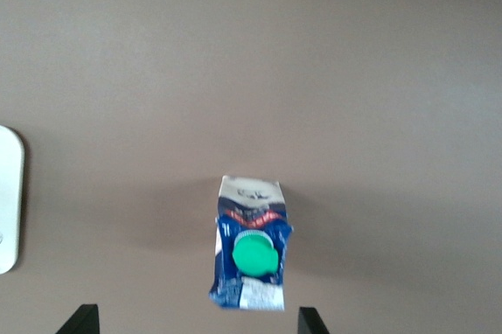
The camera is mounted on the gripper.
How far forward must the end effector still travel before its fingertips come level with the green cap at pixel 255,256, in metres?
Around 0.101 m to go.

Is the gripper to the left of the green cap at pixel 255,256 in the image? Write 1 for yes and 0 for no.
1

